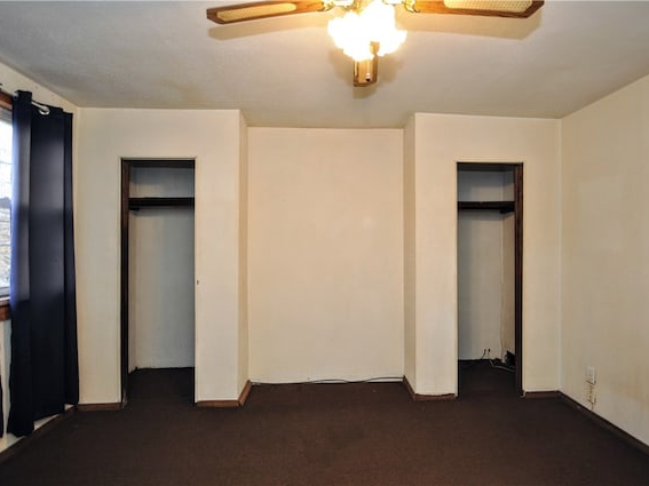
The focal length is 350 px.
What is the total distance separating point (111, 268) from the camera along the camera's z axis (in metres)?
2.81

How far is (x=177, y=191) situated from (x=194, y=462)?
2373 mm

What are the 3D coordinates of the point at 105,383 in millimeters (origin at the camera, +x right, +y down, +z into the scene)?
(-1709, 1103, 2797)

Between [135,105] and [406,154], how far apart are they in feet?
7.36

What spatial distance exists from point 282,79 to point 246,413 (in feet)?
7.98

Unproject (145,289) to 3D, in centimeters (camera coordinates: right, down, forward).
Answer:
(-175, 46, 350)

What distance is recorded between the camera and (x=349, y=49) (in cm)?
134

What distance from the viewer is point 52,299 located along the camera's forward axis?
245 centimetres

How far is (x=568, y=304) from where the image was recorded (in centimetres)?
281

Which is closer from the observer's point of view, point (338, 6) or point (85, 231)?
point (338, 6)

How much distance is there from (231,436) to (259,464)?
0.39 metres

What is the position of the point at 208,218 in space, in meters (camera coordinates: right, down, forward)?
(-0.92, -0.19, 2.82)

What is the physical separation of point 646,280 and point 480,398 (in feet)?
4.85

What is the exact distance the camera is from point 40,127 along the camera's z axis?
241cm

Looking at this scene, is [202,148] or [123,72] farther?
[202,148]

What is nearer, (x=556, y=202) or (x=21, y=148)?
(x=21, y=148)

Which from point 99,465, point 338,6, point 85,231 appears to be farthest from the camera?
point 85,231

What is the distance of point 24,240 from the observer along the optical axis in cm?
222

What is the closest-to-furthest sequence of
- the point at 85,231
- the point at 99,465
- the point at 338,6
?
the point at 338,6 → the point at 99,465 → the point at 85,231

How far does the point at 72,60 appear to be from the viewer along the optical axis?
2.08 m

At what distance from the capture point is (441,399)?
2.85m

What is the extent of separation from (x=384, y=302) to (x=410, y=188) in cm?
108

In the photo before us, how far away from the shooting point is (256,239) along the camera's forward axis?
3.22m
